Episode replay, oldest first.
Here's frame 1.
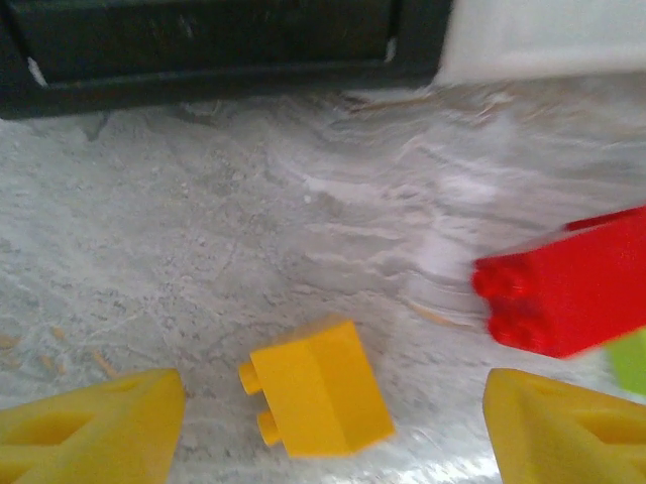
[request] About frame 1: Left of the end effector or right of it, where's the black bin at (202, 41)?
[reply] left
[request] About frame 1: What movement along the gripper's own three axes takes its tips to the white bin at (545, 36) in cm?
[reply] right by 6.1, up by 7.7, forward by 6.0
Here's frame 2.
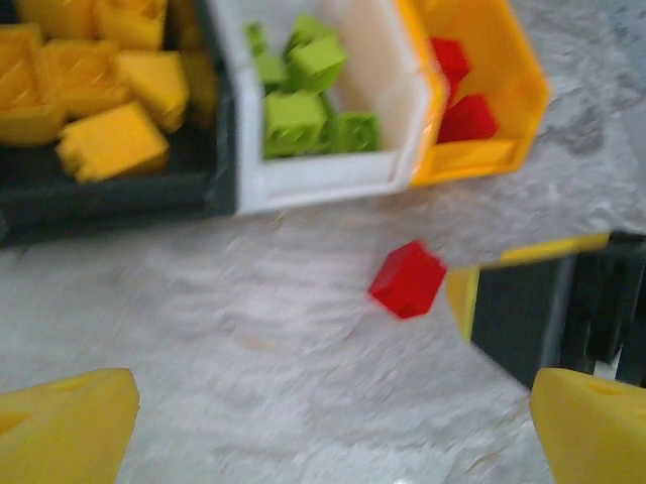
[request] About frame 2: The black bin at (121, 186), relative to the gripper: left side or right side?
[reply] left
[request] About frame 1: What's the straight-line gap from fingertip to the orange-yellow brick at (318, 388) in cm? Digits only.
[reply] 1.0
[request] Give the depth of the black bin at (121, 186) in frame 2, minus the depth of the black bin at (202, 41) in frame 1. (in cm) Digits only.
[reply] 8.7
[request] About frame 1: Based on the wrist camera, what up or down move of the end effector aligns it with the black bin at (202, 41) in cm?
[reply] up by 7.5
